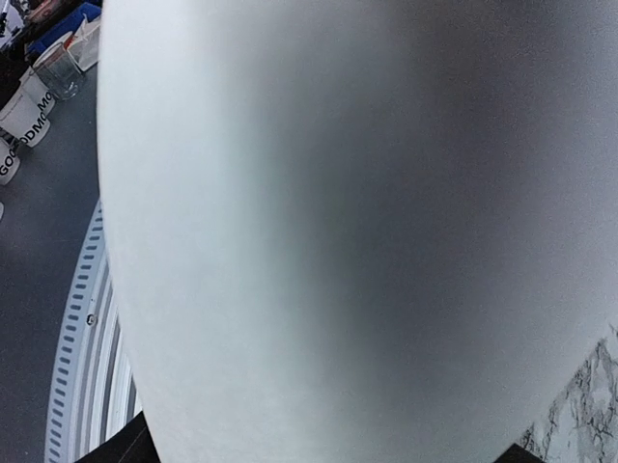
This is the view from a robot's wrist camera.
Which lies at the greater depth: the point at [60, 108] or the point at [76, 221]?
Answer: point at [60, 108]
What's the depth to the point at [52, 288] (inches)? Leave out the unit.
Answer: 11.4
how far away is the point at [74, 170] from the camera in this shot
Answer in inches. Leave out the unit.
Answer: 14.7
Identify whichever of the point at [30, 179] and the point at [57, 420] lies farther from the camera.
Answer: point at [30, 179]
